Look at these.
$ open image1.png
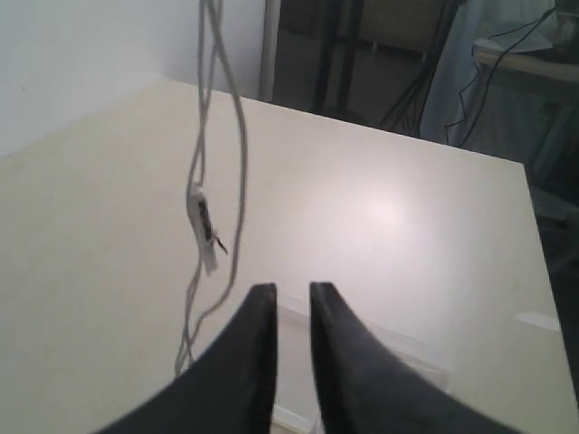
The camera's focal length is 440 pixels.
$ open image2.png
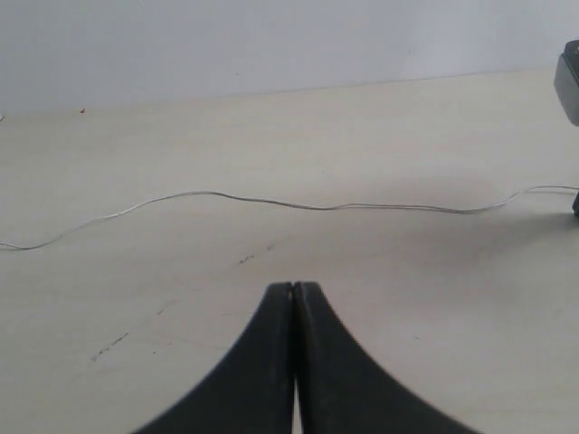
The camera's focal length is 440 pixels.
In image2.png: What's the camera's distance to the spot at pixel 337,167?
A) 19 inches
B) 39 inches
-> A
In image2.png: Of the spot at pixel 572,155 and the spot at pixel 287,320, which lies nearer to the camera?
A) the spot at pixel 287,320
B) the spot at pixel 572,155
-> A
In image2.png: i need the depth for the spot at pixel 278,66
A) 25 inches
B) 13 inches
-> A
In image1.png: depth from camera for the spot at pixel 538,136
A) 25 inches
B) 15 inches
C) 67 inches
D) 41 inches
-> C
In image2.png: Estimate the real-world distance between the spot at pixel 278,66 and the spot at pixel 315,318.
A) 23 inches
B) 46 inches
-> A
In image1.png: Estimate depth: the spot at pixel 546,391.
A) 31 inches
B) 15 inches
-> B
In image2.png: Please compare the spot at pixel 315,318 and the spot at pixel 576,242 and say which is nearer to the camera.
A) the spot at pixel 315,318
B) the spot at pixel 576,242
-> A
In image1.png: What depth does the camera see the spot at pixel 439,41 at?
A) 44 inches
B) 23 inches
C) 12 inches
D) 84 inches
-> D
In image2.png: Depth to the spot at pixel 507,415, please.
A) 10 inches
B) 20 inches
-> A
